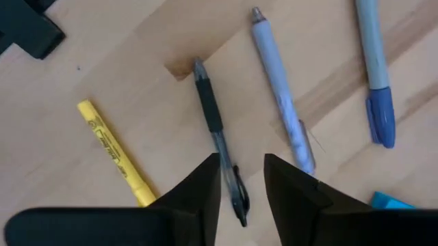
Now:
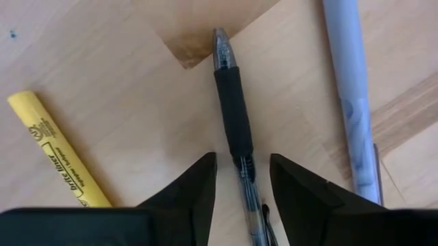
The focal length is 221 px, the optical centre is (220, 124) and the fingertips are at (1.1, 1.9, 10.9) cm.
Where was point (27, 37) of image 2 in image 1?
[87, 69]
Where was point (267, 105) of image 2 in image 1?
[230, 99]
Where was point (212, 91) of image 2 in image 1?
[195, 94]
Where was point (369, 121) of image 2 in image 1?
[292, 107]
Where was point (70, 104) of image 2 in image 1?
[111, 107]
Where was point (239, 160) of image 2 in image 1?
[214, 134]
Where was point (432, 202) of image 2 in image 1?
[350, 157]
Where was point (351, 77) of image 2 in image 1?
[277, 81]
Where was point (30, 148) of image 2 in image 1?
[87, 134]
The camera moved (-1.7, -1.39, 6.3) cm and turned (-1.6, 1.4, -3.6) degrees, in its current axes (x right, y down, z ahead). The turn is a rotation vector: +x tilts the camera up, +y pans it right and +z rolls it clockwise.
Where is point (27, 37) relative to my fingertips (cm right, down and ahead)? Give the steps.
In image 1: (87, 69)
Lens distortion: small
Corrected for the turn = (87, 69) rotated by (1.6, -1.4, 3.6) degrees = (82, 53)
Parallax in x = 82 - 27 = 55 px
Pixels from centre = 82 - 220 = -138 px
Depth = (focal length * move right - pixels from centre * move ahead) / parallax = (221 * (-1.7) - (-138) * 6.3) / 55 = (-375.7 - (-869.4)) / 55 = 493.7 / 55 = 9.0 cm
Right of the camera = (x - centre x) * depth / focal length = (27 - 220) * 9.0 / 221 = -7.9 cm
Down from the camera = (y - centre y) * depth / focal length = (37 - 124) * 9.0 / 221 = -3.5 cm
From the fingertips = (right, down, depth) - fingertips = (-7.9, -3.5, 9.0) - (1.1, 1.9, 10.9) = (-9.0, -5.4, -1.9) cm
Between the fingers? no
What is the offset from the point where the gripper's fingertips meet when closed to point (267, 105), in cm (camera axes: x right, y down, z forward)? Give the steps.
In image 1: (230, 99)
Lens distortion: small
Corrected for the turn = (230, 99) rotated by (1.6, -1.4, 3.6) degrees = (226, 93)
Parallax in x = 226 - 267 = -41 px
Pixels from centre = 226 - 220 = 6 px
Depth = (focal length * move right - pixels from centre * move ahead) / parallax = (221 * (-1.7) - 6 * 6.3) / (-41) = (-375.7 - 37.8) / (-41) = -413.5 / (-41) = 10.1 cm
Right of the camera = (x - centre x) * depth / focal length = (267 - 220) * 10.1 / 221 = 2.1 cm
Down from the camera = (y - centre y) * depth / focal length = (105 - 124) * 10.1 / 221 = -0.9 cm
From the fingertips = (right, down, depth) - fingertips = (2.1, -0.9, 10.1) - (1.1, 1.9, 10.9) = (1.0, -2.8, -0.8) cm
Between the fingers? no
